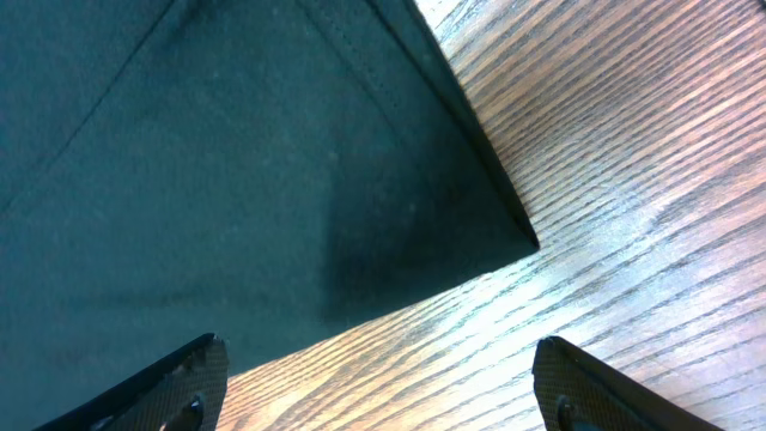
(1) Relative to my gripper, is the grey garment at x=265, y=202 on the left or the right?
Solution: left
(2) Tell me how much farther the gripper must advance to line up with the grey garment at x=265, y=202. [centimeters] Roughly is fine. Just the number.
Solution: 7
